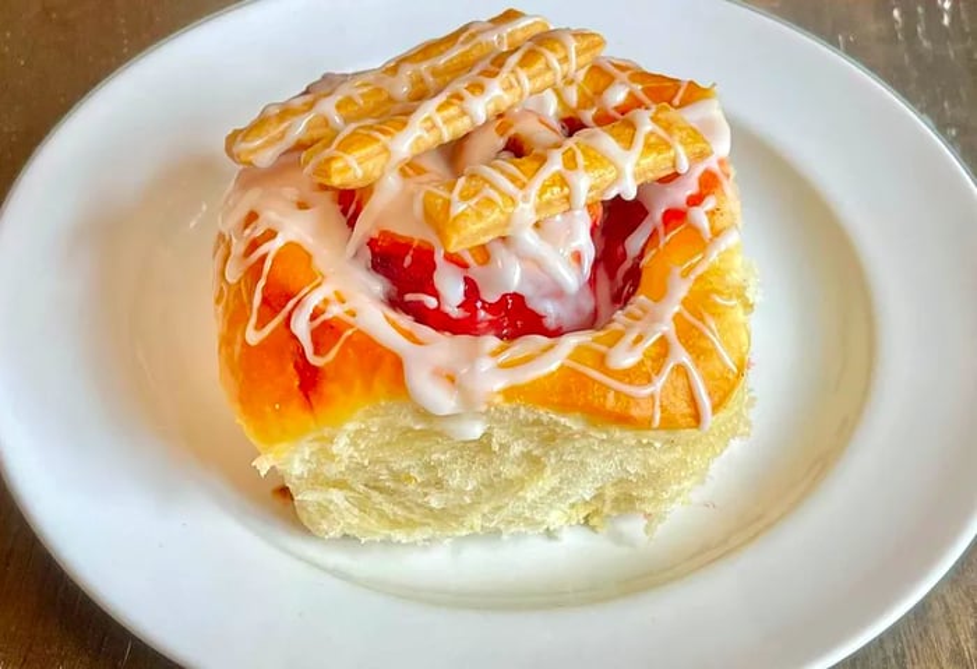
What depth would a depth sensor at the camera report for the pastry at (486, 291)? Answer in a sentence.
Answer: The distance from the camera to the pastry at (486, 291) comes out to 0.34 metres.
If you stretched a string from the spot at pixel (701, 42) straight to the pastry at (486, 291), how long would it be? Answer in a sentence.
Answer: The distance separating the spot at pixel (701, 42) and the pastry at (486, 291) is roughly 0.12 metres.
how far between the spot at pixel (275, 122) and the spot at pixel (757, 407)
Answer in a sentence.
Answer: Measured point to point, the spot at pixel (275, 122) and the spot at pixel (757, 407) are 0.12 metres apart.
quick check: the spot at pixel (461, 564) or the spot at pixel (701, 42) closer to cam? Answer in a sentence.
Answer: Of the spot at pixel (461, 564) and the spot at pixel (701, 42), the shallower in depth is the spot at pixel (461, 564).
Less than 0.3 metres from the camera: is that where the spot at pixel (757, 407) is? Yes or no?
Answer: no
